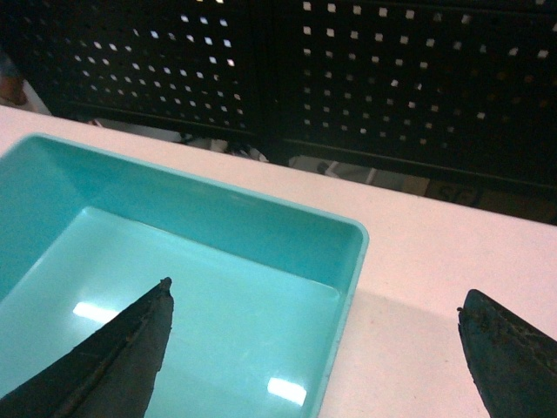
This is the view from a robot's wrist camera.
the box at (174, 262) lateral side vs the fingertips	left
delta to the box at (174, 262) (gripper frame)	left: 12.1 cm, down: 14.3 cm, forward: 20.1 cm
